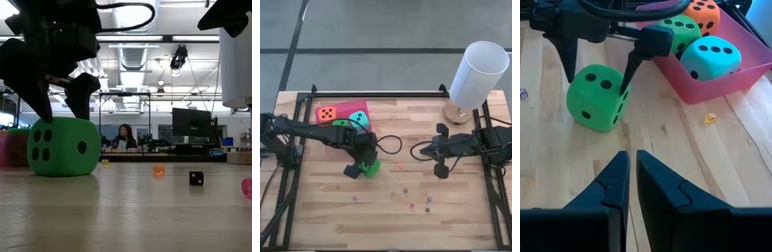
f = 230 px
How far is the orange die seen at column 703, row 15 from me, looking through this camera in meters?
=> ~0.481m
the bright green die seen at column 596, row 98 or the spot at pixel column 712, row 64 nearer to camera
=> the bright green die seen at column 596, row 98
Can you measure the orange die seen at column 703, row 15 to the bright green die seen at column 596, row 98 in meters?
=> ~0.308m
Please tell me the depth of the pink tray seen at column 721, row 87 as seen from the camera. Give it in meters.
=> ~0.436m
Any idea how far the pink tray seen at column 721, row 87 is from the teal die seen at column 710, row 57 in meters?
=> ~0.062m
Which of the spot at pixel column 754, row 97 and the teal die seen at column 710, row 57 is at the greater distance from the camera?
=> the spot at pixel column 754, row 97
